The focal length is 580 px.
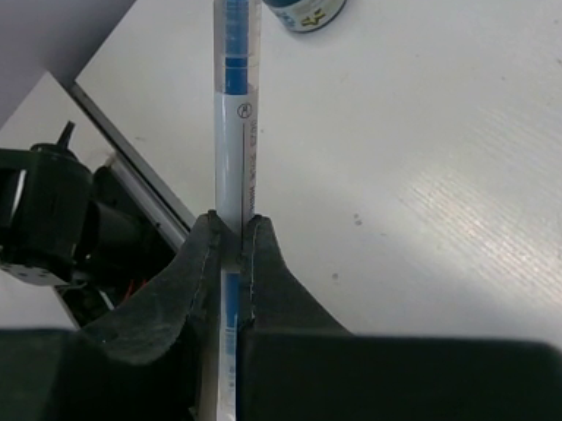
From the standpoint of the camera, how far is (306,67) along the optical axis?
45.6 cm

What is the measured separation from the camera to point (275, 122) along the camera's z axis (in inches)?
17.91

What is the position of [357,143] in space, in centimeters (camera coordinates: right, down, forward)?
(5.4, -4.8, 40.9)

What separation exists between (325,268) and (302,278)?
0.73 inches

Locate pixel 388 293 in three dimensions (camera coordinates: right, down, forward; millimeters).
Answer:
(66, 51, 364)

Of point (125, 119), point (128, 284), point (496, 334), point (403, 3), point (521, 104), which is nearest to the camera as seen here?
point (496, 334)

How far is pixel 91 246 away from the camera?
413 mm

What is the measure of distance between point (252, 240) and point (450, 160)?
0.893ft

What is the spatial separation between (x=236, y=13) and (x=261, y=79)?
0.369m

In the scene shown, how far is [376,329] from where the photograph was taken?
36.1 cm

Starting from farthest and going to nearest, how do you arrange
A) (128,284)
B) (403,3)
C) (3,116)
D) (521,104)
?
(3,116) → (128,284) → (403,3) → (521,104)

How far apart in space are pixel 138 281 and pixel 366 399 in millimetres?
446

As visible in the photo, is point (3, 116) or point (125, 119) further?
point (3, 116)

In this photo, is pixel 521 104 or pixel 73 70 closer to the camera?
pixel 521 104

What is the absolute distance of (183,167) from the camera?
491 millimetres

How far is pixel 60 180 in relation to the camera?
1.238 feet

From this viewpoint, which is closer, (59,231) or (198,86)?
(59,231)

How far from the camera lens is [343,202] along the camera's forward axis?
400mm

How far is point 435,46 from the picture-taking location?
0.401 m

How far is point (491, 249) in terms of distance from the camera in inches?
13.38

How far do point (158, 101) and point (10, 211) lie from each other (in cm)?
21.6

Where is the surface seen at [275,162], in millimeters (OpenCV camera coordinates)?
(-4, -37, 442)

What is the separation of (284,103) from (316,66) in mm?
39
